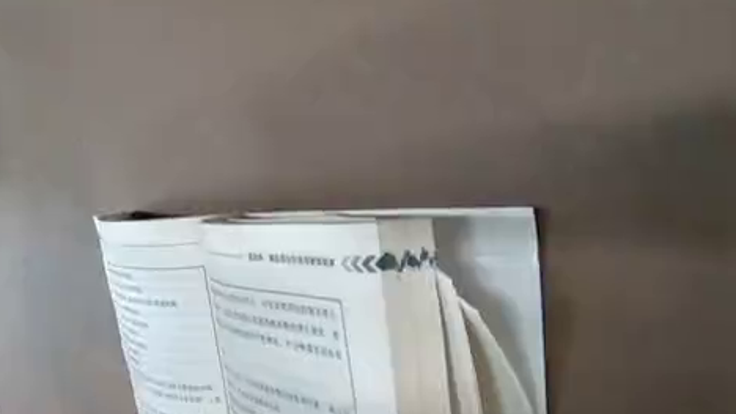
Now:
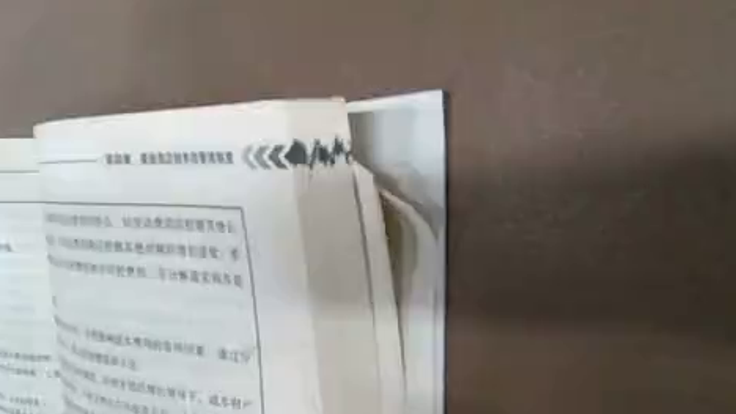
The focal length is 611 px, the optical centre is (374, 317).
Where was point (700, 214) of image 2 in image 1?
[721, 304]
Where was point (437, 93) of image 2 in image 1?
[528, 209]
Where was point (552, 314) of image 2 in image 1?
[623, 363]
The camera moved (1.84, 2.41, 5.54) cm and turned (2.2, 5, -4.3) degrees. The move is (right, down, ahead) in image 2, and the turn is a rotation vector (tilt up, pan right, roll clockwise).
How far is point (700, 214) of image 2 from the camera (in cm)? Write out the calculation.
In image 1: (721, 304)
Lens distortion: small
With the camera's turn undone = (721, 304) rotated by (-2.2, -5, 4.3) degrees = (653, 351)
Disparity in y = 351 - 214 = 137 px
Pixels from centre = 351 - 317 = 34 px
Depth = (focal length · move down - pixels from centre · move ahead) / disparity = (611 · 2.41 - 34 · 5.54) / 137 = (1472.51 - 188.36) / 137 = 1284.15 / 137 = 9.4 cm
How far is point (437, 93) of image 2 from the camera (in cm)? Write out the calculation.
In image 1: (528, 209)
Lens distortion: small
With the camera's turn undone = (528, 209) rotated by (-2.2, -5, 4.3) degrees = (478, 244)
Disparity in y = 244 - 93 = 151 px
Pixels from centre = 244 - 317 = -73 px
Depth = (focal length · move down - pixels from centre · move ahead) / disparity = (611 · 2.41 - (-73) · 5.54) / 151 = (1472.51 - (-404.42)) / 151 = 1876.93 / 151 = 12.4 cm
